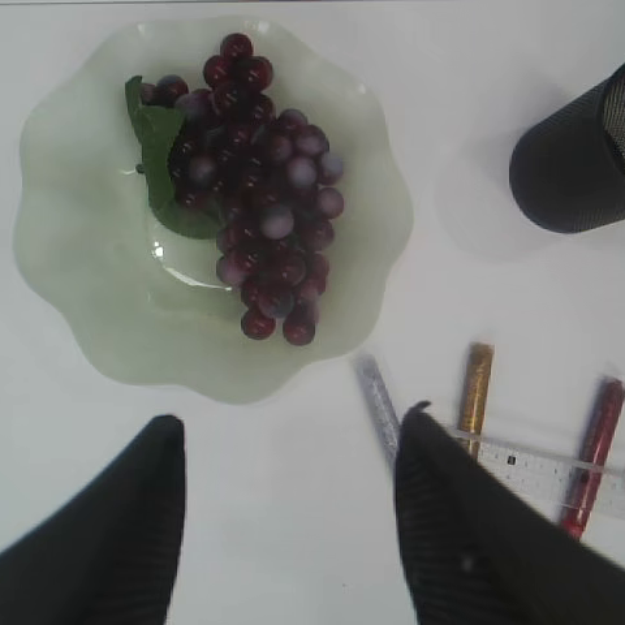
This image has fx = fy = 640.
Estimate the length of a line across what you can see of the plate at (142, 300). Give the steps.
Actual size: about 21.3 cm
Opposite edges: (22, 194), (412, 222)
Apparent size = sqrt((412 - 22)^2 + (222 - 194)^2) = 391 px
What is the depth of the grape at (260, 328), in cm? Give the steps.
Actual size: about 1.8 cm
Opposite edges: (242, 317), (271, 334)
Apparent size = sqrt((271 - 242)^2 + (334 - 317)^2) = 34 px
Distance = focal length * actual size / apparent size = 640 * 1.8 / 34 = 33.9 cm
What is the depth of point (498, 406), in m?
0.417
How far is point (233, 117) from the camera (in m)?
0.351
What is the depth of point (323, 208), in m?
0.352
